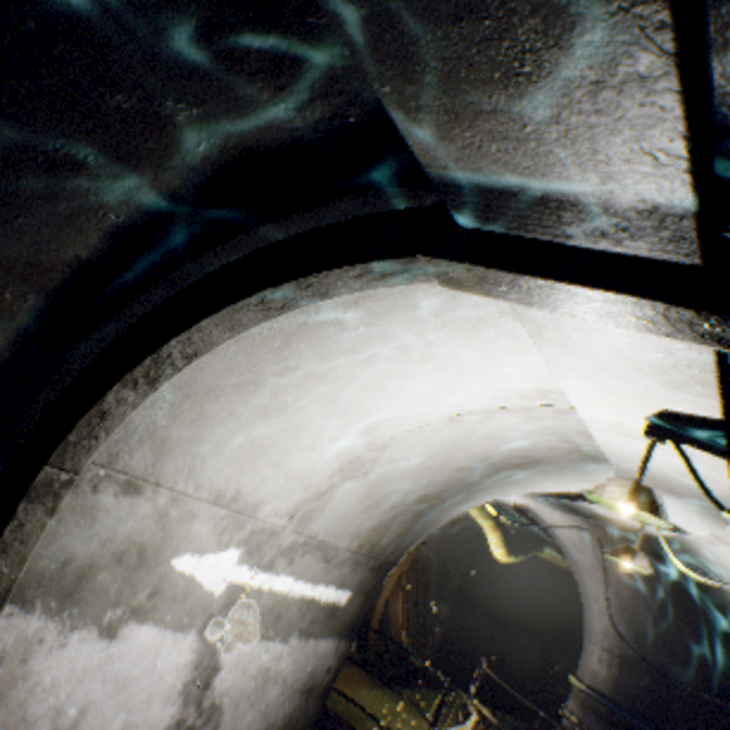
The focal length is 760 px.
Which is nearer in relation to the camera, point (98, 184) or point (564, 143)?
point (564, 143)

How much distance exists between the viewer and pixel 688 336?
2.84 m

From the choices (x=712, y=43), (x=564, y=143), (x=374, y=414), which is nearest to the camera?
(x=712, y=43)

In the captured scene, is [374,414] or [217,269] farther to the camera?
[374,414]

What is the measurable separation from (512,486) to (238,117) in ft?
20.0

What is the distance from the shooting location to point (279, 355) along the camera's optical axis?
14.2 ft

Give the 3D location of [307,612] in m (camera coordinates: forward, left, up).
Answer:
(6.95, 0.55, -2.24)

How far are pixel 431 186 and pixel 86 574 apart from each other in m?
3.06

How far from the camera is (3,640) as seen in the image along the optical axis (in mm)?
3963

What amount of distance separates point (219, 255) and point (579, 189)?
1.59 meters

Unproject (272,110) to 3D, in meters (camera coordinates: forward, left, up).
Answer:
(2.59, 0.33, 0.87)

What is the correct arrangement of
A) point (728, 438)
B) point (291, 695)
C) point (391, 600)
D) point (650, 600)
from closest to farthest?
1. point (728, 438)
2. point (291, 695)
3. point (650, 600)
4. point (391, 600)

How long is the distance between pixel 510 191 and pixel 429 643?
57.4ft

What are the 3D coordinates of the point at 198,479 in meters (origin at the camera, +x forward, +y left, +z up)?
(4.85, 1.09, -0.74)

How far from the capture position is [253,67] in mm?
2384

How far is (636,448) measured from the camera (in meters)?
5.50

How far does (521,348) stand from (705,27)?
2812 millimetres

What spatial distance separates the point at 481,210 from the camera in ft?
9.18

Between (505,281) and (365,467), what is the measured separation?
340 centimetres

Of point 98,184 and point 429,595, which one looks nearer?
point 98,184

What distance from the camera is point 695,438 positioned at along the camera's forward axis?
467 cm

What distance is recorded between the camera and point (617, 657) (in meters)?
11.7

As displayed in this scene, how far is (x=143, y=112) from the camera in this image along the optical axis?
2.53m
